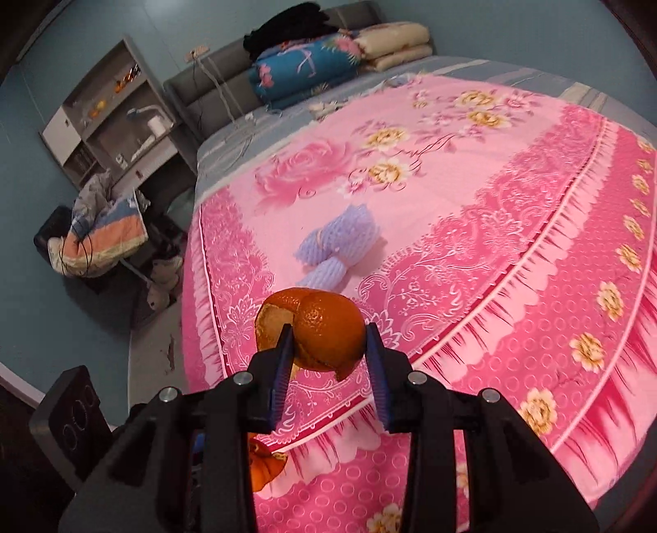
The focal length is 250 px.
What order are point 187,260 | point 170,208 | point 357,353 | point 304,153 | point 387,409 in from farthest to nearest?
point 170,208 > point 304,153 > point 187,260 > point 357,353 > point 387,409

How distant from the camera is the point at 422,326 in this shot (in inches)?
10.37

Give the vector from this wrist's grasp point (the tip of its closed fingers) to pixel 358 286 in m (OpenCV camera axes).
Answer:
(0.036, -0.010, 0.201)

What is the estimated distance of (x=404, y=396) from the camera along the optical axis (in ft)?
0.239

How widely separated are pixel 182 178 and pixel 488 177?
1.752 metres

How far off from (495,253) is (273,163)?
66.0 centimetres

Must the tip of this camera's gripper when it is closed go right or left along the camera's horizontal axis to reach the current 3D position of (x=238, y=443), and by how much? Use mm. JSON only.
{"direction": "left", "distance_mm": 25}

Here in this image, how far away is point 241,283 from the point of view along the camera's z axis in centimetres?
41.7

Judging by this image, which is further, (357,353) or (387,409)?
(357,353)

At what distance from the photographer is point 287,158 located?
27.47 inches

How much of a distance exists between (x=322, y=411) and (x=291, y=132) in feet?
3.091

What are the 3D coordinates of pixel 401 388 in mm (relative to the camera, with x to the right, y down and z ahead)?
(24, 41, 76)

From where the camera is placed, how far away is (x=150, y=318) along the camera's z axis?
4.249 ft

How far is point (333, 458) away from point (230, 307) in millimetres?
279

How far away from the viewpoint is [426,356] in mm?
240

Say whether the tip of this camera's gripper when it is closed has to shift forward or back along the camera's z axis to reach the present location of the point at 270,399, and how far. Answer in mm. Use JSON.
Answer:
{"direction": "back", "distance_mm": 58}

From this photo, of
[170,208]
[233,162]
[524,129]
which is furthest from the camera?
[170,208]

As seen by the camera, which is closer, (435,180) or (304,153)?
(435,180)

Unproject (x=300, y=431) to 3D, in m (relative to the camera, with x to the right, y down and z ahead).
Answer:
(-0.033, 0.181, 0.233)

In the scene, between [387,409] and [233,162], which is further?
[233,162]

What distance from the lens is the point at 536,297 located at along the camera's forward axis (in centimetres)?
21.9

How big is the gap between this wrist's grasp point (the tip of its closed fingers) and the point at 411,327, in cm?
16.8

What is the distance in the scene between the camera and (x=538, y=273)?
0.759 ft

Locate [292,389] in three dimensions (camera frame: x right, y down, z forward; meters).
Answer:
(-0.044, 0.144, 0.269)

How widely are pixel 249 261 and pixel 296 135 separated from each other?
592mm

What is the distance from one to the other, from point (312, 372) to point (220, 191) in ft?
2.288

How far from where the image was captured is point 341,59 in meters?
1.062
